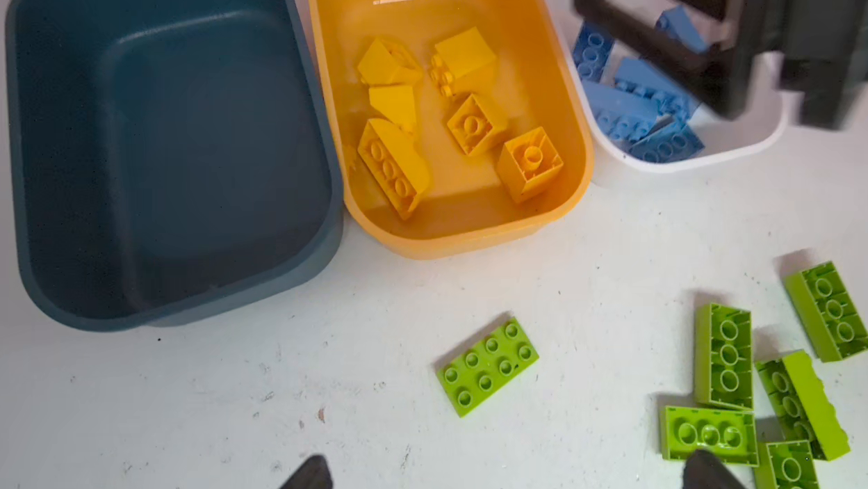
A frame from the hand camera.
[request] If the green brick @ (718, 431) must leave the photo by the nearest side, which way does it travel, right or left?
[reply] Right.
[request] Which side, right or left, should the arm veer to deliberately nudge the lime green lego @ (815, 289)?
[reply] Right.
